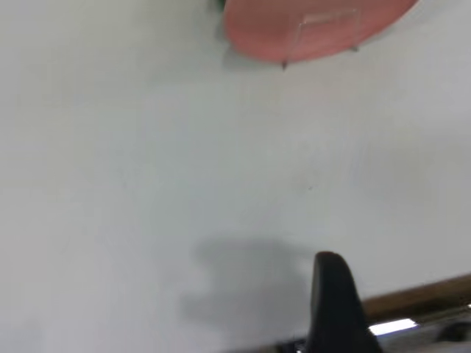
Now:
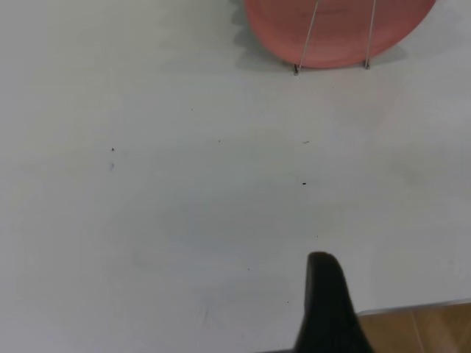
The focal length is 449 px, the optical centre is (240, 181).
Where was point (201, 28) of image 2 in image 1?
[177, 23]
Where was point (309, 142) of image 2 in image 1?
[307, 146]
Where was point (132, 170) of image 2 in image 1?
[146, 200]
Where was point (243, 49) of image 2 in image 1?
[227, 45]
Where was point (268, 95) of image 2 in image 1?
[260, 98]
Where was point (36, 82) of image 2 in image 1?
[26, 117]
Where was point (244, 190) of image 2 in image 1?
[253, 206]
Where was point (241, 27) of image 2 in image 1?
[219, 16]
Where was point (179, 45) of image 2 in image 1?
[159, 49]
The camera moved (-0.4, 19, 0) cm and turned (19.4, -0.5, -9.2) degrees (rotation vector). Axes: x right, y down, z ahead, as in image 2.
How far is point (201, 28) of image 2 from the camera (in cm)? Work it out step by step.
Same point in image 1: (177, 23)
Lens distortion: small
Without the rotation = (177, 23) rotated by (-19.4, 0.5, 9.2) degrees = (197, 173)
Disparity in y = 173 - 28 = 145 px
Pixels from centre = 173 - 181 = -8 px
Depth = (focal length * move down - pixels from centre * move ahead) / disparity = (449 * 19 - (-8) * 0) / 145 = (8531 - 0) / 145 = 8531 / 145 = 58.8 cm
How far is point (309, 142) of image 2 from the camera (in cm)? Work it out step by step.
Same point in image 1: (307, 146)
Lens distortion: small
Without the rotation = (307, 146) rotated by (-19.4, 0.5, 9.2) degrees = (306, 312)
Disparity in y = 312 - 142 = 170 px
Pixels from centre = 312 - 181 = 131 px
Depth = (focal length * move down - pixels from centre * move ahead) / disparity = (449 * 19 - 131 * 0) / 170 = (8531 - 0) / 170 = 8531 / 170 = 50.2 cm
